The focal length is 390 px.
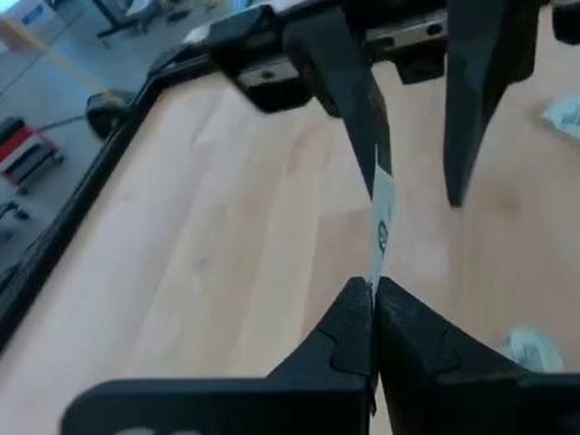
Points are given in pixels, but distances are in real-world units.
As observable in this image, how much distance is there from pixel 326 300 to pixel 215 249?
0.12 m

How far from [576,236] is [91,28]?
19.537 ft

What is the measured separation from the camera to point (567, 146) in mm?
241

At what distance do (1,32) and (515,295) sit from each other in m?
6.52

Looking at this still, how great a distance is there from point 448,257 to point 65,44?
5965mm

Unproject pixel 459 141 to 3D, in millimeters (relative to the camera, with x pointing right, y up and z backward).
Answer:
(57, 26, -127)

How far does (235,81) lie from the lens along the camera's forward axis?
196 millimetres

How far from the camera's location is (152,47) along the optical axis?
12.108 ft

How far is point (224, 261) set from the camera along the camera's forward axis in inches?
12.70

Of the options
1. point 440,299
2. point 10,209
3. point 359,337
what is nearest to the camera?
point 359,337

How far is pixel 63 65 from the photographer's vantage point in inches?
183.12

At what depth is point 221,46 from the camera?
0.17 m

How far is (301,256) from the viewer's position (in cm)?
28.9

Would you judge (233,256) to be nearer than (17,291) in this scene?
Yes

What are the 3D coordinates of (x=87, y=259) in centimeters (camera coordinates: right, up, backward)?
(-20.3, -4.2, -41.5)

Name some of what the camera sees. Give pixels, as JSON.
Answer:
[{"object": "sachet", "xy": [383, 224]}]

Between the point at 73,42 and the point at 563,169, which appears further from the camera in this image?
the point at 73,42

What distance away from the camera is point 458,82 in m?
0.13
